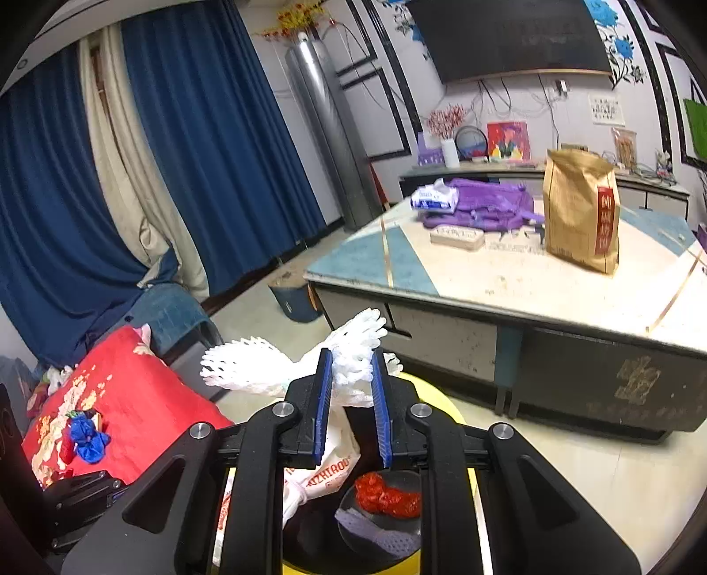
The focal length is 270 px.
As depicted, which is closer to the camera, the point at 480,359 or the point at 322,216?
the point at 480,359

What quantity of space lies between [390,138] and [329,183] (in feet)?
2.349

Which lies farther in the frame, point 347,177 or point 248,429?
point 347,177

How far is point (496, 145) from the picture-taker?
1450 millimetres

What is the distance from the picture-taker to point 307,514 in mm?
311

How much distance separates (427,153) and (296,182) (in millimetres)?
1086

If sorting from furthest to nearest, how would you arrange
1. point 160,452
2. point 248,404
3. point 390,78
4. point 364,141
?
point 364,141 > point 390,78 > point 248,404 > point 160,452

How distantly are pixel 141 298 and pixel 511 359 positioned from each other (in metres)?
1.769

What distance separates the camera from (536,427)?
0.554 m

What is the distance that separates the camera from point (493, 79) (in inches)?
46.87

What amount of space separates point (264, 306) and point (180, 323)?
0.815 meters

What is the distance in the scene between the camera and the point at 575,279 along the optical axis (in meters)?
0.423

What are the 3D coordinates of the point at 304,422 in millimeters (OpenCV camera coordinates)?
(-15, 41, 77)

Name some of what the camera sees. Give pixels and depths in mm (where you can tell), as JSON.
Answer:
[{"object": "blue wad", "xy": [86, 440]}, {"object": "brown paper bag", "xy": [581, 212]}, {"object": "red floral blanket", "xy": [133, 398], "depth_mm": 305}, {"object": "pale foam net", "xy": [376, 531]}, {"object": "white foam fruit net", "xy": [248, 369]}, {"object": "red wrapper", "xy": [387, 496], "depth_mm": 354}]

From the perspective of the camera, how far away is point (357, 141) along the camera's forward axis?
6.779 ft

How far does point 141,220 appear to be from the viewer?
4.313 ft

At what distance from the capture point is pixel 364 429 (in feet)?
1.203

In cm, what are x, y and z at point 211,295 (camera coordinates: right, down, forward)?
(-107.3, 3.9, 189.0)
